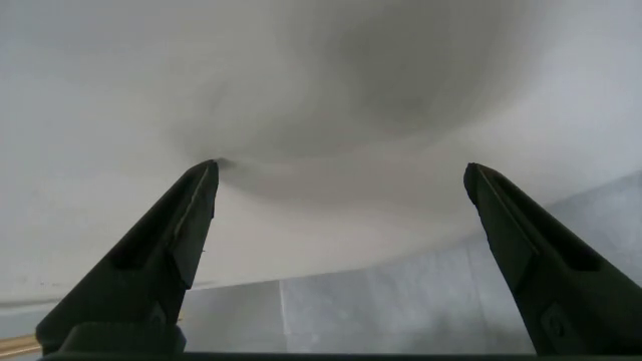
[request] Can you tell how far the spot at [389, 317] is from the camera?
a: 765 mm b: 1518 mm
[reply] a: 765 mm
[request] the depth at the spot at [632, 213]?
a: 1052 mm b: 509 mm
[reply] b: 509 mm
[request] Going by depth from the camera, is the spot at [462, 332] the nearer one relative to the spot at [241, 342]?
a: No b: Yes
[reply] b: Yes
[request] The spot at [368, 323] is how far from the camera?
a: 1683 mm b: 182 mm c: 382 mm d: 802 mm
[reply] d: 802 mm
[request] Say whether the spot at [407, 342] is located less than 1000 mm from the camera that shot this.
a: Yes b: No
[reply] a: Yes
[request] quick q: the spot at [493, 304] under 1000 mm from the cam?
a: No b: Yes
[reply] b: Yes
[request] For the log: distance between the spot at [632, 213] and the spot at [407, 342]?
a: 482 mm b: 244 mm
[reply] a: 482 mm
